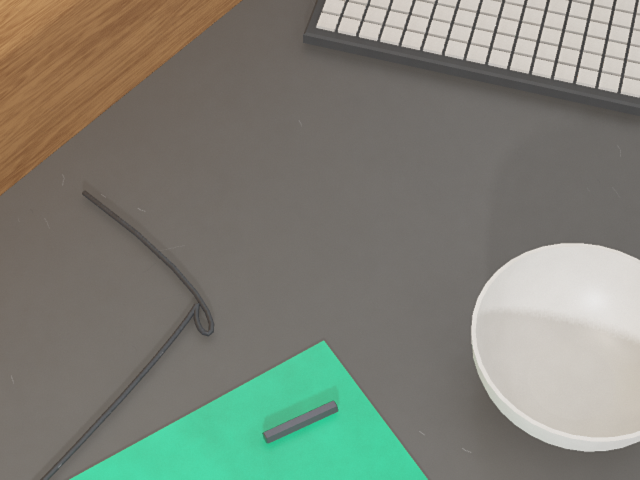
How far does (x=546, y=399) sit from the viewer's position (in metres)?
1.029

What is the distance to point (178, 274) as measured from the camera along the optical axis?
1082mm

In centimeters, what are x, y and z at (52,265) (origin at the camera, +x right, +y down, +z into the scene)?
(-20.7, 2.0, 109.1)

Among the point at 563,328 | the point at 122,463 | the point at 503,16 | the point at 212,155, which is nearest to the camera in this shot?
the point at 122,463

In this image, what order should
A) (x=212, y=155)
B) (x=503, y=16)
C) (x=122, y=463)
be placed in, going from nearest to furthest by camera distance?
(x=122, y=463) < (x=212, y=155) < (x=503, y=16)

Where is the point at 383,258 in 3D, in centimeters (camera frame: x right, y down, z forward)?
(5.0, 1.4, 110.2)

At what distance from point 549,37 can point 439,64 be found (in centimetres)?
10.1

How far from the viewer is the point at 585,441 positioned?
3.094ft

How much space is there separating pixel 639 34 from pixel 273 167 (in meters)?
0.345

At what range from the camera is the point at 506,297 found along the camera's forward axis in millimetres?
1039

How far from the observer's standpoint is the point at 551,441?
0.959 m

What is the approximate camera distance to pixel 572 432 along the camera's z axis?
1010 millimetres

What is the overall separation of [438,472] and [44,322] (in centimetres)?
31.6

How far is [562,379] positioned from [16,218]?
44.3 cm

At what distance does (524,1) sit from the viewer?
1246 mm

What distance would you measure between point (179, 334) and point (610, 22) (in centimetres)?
47.9

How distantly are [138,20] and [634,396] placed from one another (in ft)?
2.341

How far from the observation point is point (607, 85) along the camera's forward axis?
46.76 inches

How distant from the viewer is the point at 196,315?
1.061 m

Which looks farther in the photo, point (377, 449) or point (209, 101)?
point (209, 101)

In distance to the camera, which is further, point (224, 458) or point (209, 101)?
point (209, 101)

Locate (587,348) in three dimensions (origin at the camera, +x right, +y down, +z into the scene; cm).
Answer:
(20.1, 8.1, 105.4)

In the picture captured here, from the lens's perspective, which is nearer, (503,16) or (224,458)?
(224,458)
